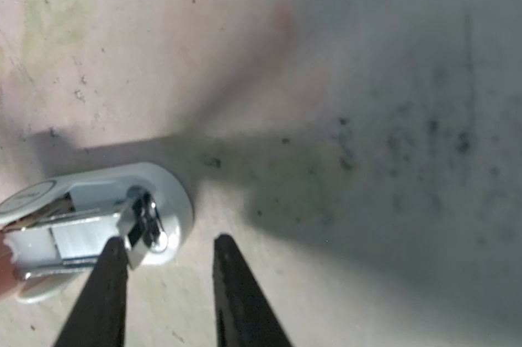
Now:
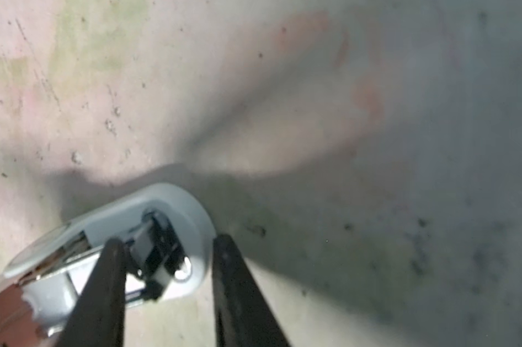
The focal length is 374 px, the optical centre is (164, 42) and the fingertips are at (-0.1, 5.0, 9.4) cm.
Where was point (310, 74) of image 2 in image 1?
[234, 8]
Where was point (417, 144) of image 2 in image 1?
[327, 50]
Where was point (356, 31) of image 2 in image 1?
out of view
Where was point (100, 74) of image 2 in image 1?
[65, 48]
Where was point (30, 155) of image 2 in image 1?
[14, 139]
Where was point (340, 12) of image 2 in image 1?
out of view
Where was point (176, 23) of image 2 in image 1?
out of view
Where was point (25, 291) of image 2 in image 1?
[7, 237]
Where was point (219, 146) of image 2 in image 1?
[171, 91]
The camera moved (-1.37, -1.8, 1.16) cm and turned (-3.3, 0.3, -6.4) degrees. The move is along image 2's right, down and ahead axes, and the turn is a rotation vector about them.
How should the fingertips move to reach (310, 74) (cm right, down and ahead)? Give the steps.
Same point in image 1: (234, 8)
Lens distortion: small
Without the rotation = (234, 8) rotated by (3.3, -0.3, 6.4) degrees = (237, -6)
Parallax in y = -6 - 74 = -80 px
Pixels from centre = -6 - 42 = -48 px
Depth = (focal length × move down - pixels from centre × move ahead) / parallax = (374 × (-1.8) - (-48) × 1.16) / (-80) = (-673.2 - (-55.68)) / (-80) = -617.52 / (-80) = 7.7 cm
Right of the camera = (x - centre x) × depth / focal length = (310 - 164) × 7.7 / 374 = 3.0 cm
Down from the camera = (y - centre y) × depth / focal length = (74 - 42) × 7.7 / 374 = 0.7 cm
Offset = (right, down, depth) - fingertips = (3.0, 0.7, 7.7) - (-0.1, 5.0, 9.4) = (3.1, -4.3, -1.7) cm
Between the fingers? no
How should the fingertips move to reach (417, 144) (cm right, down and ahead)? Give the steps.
Same point in image 1: (327, 50)
Lens distortion: small
Without the rotation = (327, 50) rotated by (3.3, -0.3, 6.4) degrees = (324, 46)
Parallax in y = 46 - 144 = -98 px
Pixels from centre = 46 - 42 = 4 px
Depth = (focal length × move down - pixels from centre × move ahead) / parallax = (374 × (-1.8) - 4 × 1.16) / (-98) = (-673.2 - 4.64) / (-98) = -677.84 / (-98) = 6.9 cm
Right of the camera = (x - centre x) × depth / focal length = (417 - 164) × 6.9 / 374 = 4.7 cm
Down from the camera = (y - centre y) × depth / focal length = (144 - 42) × 6.9 / 374 = 1.9 cm
Offset = (right, down, depth) - fingertips = (4.7, 1.9, 6.9) - (-0.1, 5.0, 9.4) = (4.8, -3.1, -2.5) cm
Between the fingers? no
